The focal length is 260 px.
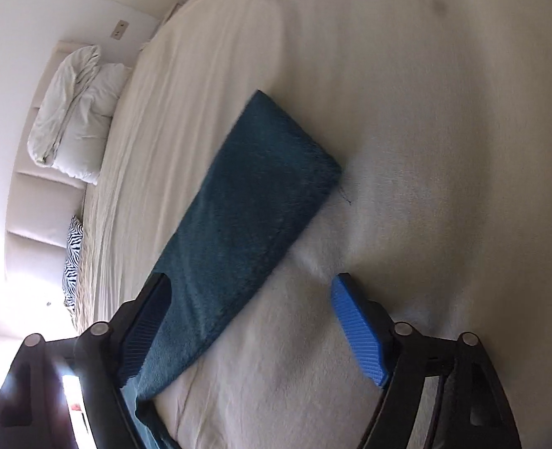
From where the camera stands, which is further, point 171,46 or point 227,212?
point 171,46

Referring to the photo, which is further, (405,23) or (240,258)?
(240,258)

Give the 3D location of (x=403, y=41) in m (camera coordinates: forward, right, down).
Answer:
(0.099, 0.071, -0.095)

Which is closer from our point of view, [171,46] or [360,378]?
[360,378]

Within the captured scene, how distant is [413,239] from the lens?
0.094 m

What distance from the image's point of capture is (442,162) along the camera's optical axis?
0.288 feet

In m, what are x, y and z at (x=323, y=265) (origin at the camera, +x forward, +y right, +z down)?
(0.123, 0.023, 0.020)

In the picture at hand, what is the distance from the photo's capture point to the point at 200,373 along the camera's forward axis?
18.2cm

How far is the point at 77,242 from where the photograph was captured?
1207 millimetres

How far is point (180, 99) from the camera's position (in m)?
0.294

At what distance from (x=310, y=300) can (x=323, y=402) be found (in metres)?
0.056

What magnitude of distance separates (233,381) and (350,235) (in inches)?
5.05

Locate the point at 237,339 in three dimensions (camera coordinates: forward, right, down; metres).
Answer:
(0.157, -0.024, 0.076)

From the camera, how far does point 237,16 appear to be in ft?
0.751

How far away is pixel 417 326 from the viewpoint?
0.280 feet

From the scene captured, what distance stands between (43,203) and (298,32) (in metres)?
1.865

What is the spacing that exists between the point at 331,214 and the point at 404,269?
0.045 m

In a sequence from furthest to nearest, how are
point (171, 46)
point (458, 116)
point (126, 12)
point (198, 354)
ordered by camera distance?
point (126, 12) → point (171, 46) → point (198, 354) → point (458, 116)

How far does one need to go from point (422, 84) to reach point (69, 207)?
6.183 feet

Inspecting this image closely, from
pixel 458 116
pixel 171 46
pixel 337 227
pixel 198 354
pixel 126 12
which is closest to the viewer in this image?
pixel 458 116

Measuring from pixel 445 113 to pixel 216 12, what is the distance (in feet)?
1.229

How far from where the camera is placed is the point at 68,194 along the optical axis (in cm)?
128.2

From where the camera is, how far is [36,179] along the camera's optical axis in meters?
1.115
